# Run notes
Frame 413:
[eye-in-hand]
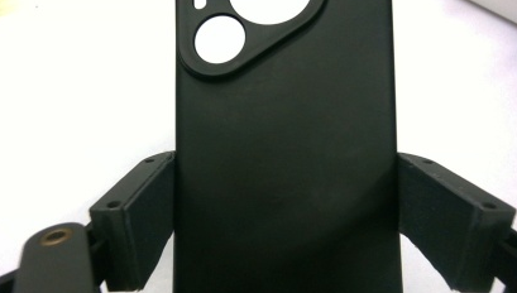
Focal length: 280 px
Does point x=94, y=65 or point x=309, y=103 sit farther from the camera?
point x=94, y=65

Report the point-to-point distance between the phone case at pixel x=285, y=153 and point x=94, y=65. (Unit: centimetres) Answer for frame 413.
approximately 22.1 cm

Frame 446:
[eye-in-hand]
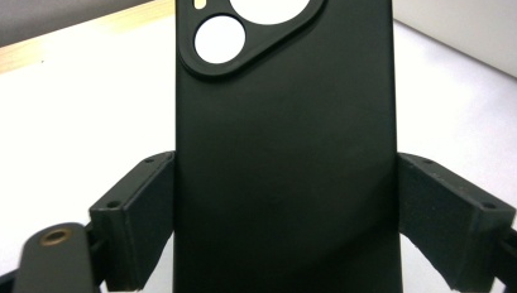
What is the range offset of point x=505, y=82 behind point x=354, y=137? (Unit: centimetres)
approximately 19.9 cm

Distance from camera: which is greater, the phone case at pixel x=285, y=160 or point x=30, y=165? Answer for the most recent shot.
point x=30, y=165

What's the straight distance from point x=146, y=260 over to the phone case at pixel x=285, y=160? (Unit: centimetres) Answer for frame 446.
approximately 4.8 cm

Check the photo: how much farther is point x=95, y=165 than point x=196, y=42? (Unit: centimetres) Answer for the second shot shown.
approximately 12.2 cm

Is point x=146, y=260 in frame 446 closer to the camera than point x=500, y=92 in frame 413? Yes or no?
yes

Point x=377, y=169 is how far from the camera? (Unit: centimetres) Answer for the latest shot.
approximately 8.3 cm

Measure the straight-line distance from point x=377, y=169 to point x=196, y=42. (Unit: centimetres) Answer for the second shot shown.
approximately 6.9 cm

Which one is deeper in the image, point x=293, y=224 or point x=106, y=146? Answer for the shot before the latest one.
point x=106, y=146

